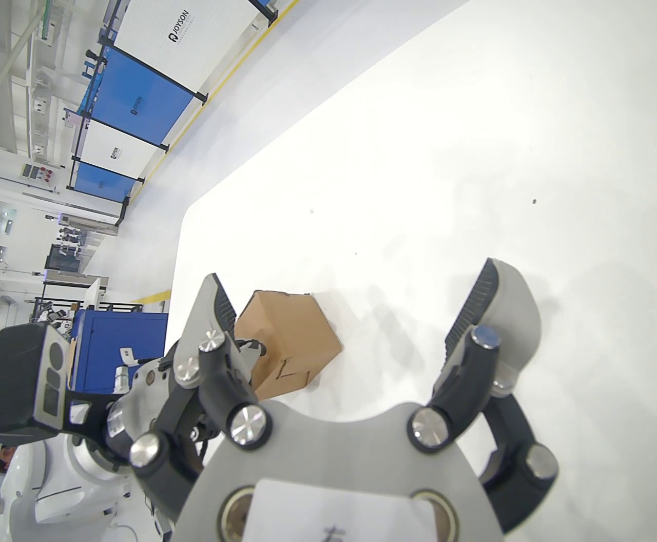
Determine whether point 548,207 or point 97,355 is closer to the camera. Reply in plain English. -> Point 548,207, I think.
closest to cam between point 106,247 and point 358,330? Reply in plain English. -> Point 358,330, it seems.
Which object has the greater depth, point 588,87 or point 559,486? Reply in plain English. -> Point 588,87, it's more distant.
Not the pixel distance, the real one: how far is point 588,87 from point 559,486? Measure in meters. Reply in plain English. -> That's roughly 0.295 m.
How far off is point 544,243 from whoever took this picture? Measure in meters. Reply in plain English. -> It's about 0.182 m away.
